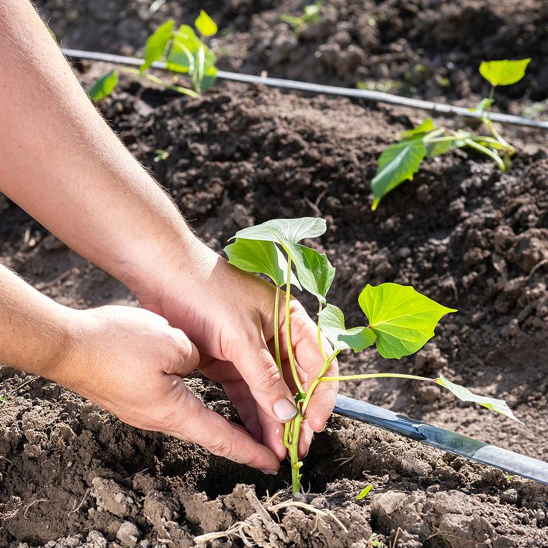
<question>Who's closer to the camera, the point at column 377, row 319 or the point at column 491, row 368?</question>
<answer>The point at column 377, row 319.</answer>
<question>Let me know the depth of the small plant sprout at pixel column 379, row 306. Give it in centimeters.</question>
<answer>81.0 cm.</answer>
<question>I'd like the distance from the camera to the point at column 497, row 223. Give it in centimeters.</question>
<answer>116.1 cm.</answer>
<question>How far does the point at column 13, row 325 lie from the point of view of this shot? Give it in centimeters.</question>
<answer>76.2 cm.</answer>
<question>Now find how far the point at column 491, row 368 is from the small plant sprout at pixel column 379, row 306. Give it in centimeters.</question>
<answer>33.0 cm.</answer>
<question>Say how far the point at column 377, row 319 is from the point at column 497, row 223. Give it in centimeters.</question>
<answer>39.4 cm.</answer>
